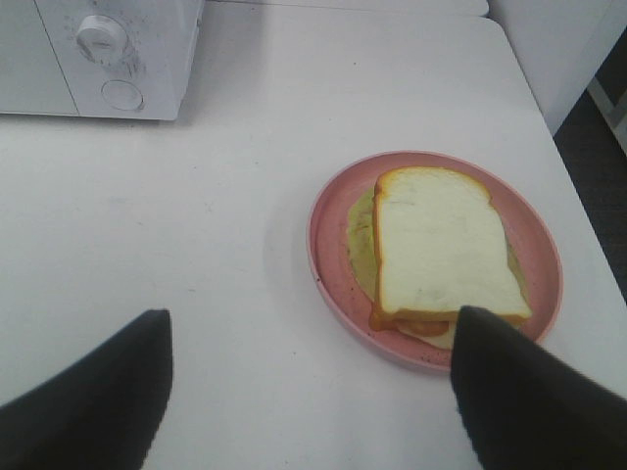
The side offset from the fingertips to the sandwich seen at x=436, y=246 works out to 10.0cm to the right.
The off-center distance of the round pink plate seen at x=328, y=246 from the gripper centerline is 1.9cm to the right.
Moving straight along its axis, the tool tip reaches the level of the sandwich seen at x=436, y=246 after 24.1cm.
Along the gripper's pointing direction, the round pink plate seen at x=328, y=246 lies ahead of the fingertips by 27.9cm.
